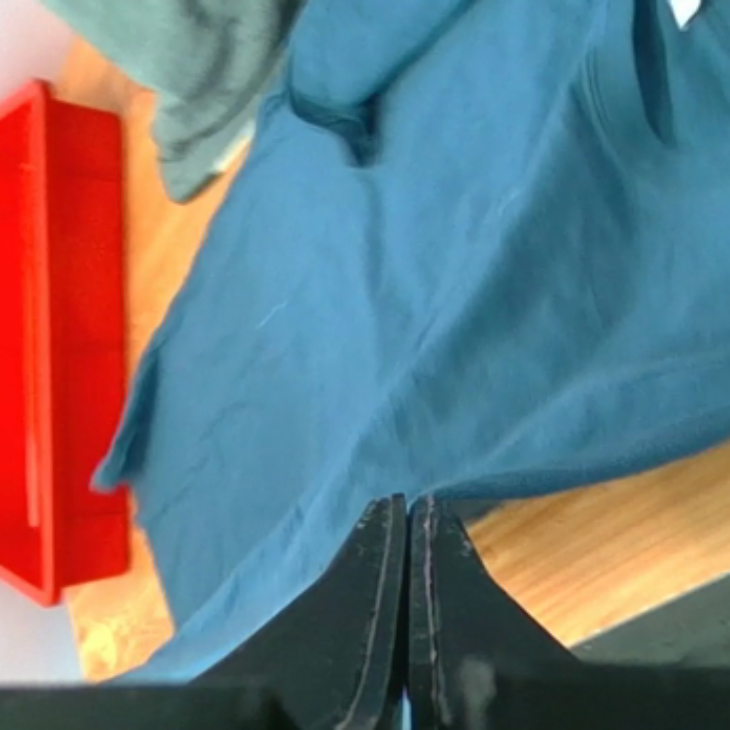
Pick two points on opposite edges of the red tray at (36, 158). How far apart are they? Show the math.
Actual size ≈ 42.7 cm
Edges: (34, 82), (47, 604)
Apparent size = √((47 - 34)² + (604 - 82)²) = 522 px
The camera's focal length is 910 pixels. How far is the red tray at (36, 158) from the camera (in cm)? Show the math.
Depth = focal length · actual size / apparent size = 910 · 42.7 / 522 = 74.4 cm
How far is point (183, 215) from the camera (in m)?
0.683
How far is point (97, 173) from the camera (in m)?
0.758
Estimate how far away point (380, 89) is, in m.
0.484
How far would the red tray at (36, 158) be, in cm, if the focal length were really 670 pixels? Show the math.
Depth = focal length · actual size / apparent size = 670 · 42.7 / 522 = 54.8 cm
